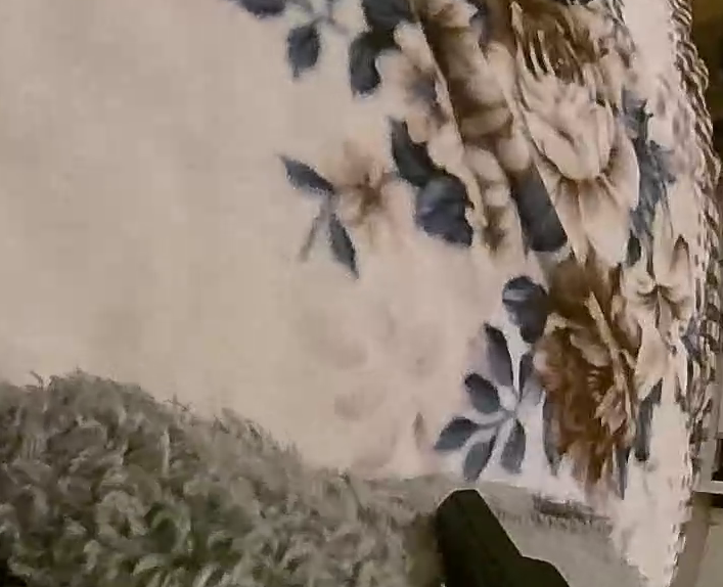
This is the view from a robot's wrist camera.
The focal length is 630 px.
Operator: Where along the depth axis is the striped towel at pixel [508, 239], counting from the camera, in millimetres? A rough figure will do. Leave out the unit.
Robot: no striped towel in view
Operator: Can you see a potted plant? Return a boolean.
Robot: false
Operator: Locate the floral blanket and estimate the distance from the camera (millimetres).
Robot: [31, 124], 130mm
